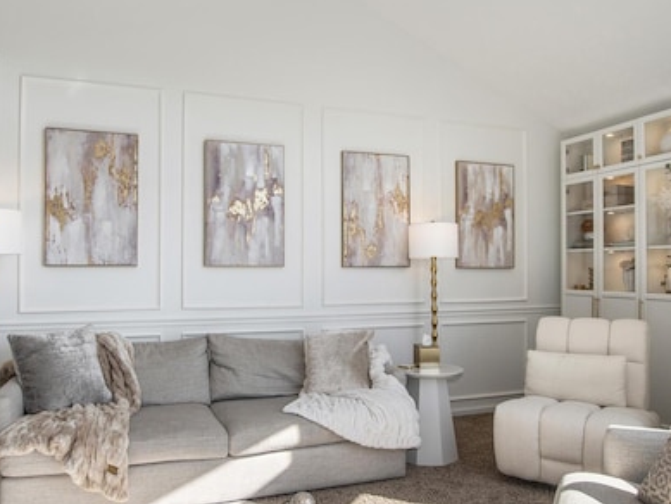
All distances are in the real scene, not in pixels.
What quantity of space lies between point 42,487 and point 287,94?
3.01 m

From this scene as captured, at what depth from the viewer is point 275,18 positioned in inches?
177

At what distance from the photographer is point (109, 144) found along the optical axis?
4.09 m

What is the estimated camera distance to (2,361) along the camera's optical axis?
385 cm

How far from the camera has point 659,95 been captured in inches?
180

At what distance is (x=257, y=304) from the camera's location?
4.50m

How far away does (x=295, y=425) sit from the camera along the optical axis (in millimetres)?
3397

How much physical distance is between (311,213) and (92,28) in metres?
1.94

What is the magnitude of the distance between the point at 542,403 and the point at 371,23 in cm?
297

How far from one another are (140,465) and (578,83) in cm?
402

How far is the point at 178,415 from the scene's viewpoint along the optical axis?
339 centimetres

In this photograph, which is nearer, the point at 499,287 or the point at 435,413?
the point at 435,413

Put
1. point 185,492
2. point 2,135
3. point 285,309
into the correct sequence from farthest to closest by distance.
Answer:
point 285,309
point 2,135
point 185,492

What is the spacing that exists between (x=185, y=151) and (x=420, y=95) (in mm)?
1945

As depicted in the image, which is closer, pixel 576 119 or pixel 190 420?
pixel 190 420

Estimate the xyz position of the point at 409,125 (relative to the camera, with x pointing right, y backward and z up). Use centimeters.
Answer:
(58, -505, 101)

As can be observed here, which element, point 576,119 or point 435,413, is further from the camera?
point 576,119

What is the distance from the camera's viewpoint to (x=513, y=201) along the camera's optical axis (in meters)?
5.40

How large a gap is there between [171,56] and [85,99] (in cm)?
65

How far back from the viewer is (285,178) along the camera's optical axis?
4599 millimetres

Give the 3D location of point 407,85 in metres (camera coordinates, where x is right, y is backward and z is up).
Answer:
(0.57, -5.01, 1.32)

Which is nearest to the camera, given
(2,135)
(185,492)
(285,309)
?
(185,492)

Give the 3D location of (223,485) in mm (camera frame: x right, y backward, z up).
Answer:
(-567, -3208, -1174)
